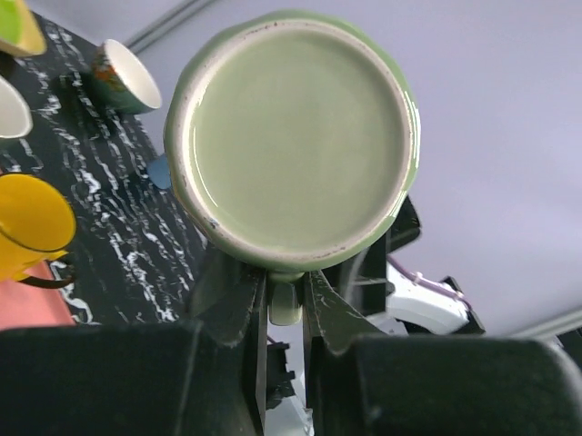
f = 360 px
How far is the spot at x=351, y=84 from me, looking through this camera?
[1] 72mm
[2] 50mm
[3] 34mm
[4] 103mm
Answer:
4
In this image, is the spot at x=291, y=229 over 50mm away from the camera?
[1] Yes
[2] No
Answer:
1
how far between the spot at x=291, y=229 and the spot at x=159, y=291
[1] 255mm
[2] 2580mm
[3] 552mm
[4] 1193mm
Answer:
3
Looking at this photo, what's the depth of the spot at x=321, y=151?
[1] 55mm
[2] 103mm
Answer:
2
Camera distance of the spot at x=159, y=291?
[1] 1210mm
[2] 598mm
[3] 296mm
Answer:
2
